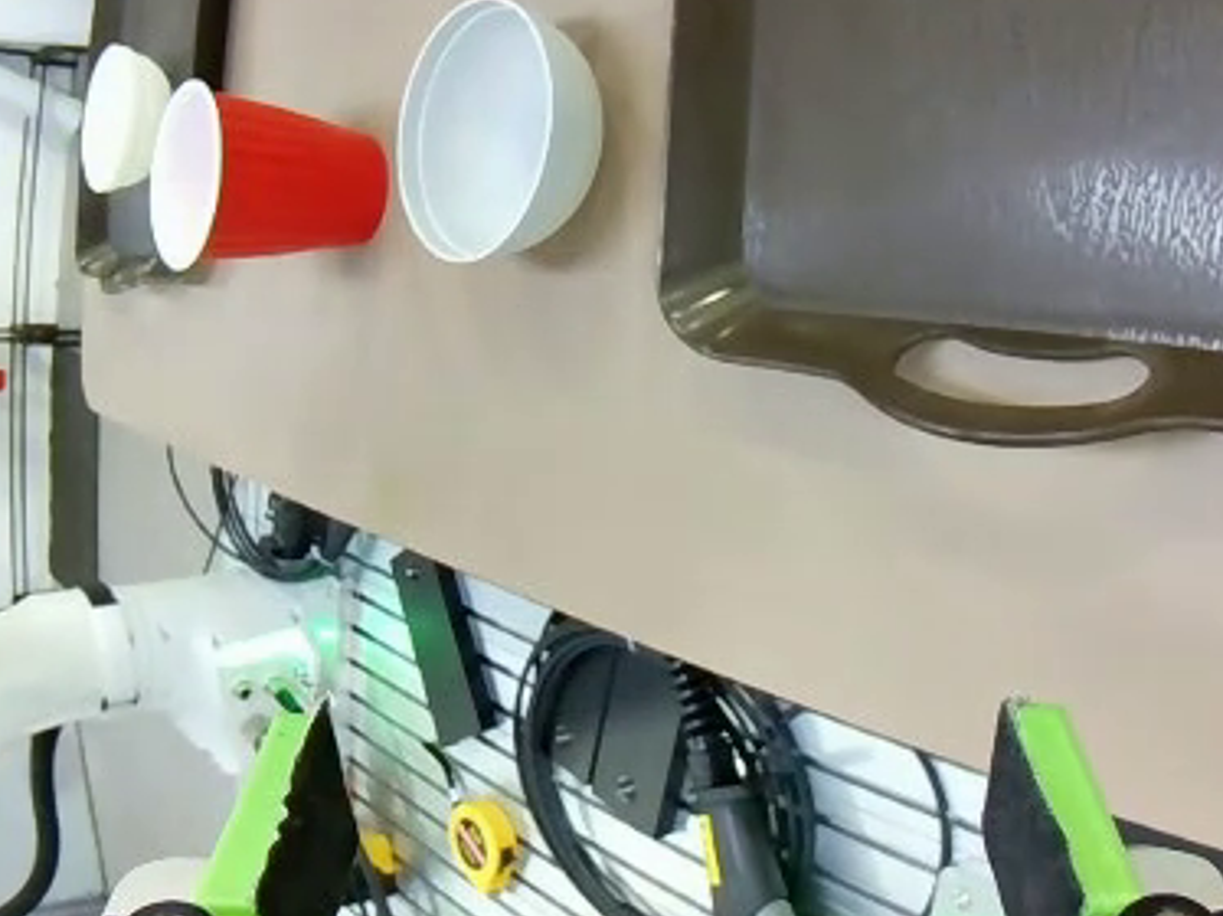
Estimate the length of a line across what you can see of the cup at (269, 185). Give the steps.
Physical size: about 7.6 cm
Opposite edges: (269, 106), (269, 253)
Apparent size = 253 - 106 = 147 px
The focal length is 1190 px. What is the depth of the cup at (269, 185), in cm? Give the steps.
Depth = focal length * physical size / apparent size = 1190 * 7.6 / 147 = 61.5 cm
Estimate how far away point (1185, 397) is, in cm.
29.6
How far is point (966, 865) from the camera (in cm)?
52.8
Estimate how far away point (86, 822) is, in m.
4.30
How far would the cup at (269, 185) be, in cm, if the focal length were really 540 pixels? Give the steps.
Depth = focal length * physical size / apparent size = 540 * 7.6 / 147 = 27.9 cm
